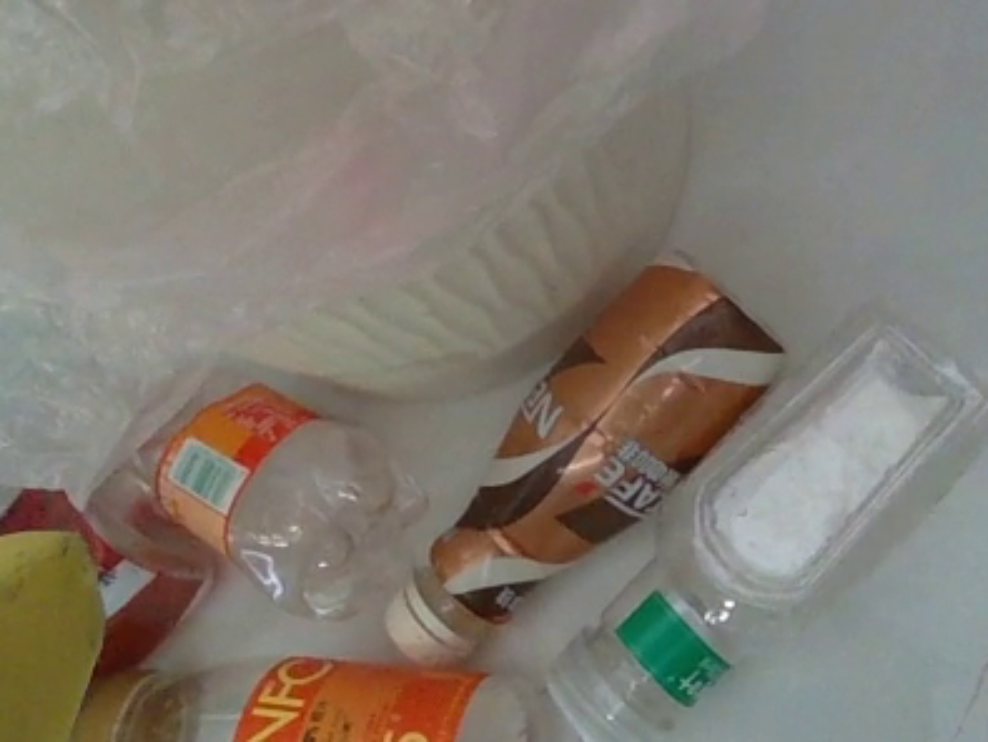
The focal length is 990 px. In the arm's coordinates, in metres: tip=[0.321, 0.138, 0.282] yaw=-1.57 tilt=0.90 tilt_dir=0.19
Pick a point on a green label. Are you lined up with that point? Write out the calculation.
Green label: at (655, 630)
Going straight down, the gripper lands at: (749, 638)
Error right in the image ≈ -0.028 m
Error up in the image ≈ 0.002 m
Image right, in the arm's axes = (cos(yaw), sin(yaw)) = (cos(-1.57), sin(-1.57)) = (0.001, -1.000)
Image up, in the arm's axes = (-sin(yaw), cos(yaw)) = (1.000, 0.001)
Move = error right × image right + error up × image up = -0.028 × (0.001, -1.000) + 0.002 × (1.000, 0.001) = (0.002, 0.028) m
Target = tip + move = (0.321, 0.138) + (0.002, 0.028) = (0.323, 0.166) m
Length of the move = √(0.002² + 0.028²) = 0.028 m
Lined up (within 0.02 m)? 0.028 ≥ 0.02, so no
